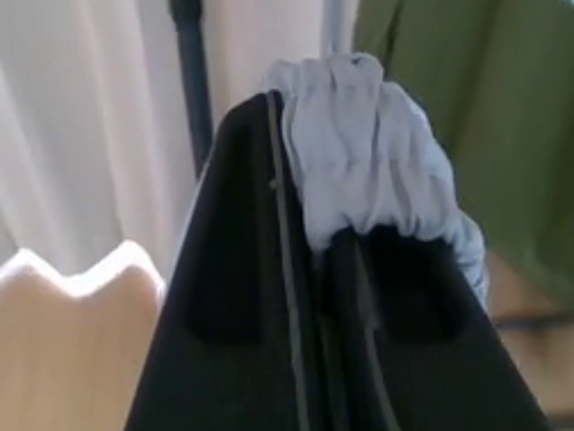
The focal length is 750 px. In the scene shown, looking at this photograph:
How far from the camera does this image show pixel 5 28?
0.78m

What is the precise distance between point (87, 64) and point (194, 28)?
39.6 centimetres

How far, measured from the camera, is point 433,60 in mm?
715

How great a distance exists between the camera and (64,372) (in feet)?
3.85

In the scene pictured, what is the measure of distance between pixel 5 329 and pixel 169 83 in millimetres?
589

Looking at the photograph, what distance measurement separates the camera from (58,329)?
47.83 inches

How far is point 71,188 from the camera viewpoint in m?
1.05

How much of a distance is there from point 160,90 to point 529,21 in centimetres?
44.3

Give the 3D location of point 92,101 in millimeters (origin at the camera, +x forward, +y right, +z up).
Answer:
(937, -255, 147)

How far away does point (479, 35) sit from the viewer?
25.75 inches

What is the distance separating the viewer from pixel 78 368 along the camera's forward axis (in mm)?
1180

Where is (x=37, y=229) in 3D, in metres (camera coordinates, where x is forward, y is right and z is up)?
(1.112, -0.383, -0.021)

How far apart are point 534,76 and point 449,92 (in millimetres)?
123

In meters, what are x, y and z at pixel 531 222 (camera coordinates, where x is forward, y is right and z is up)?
(0.747, 0.236, -0.006)

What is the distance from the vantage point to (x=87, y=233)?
1154 mm

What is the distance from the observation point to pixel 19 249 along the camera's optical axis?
118.8cm
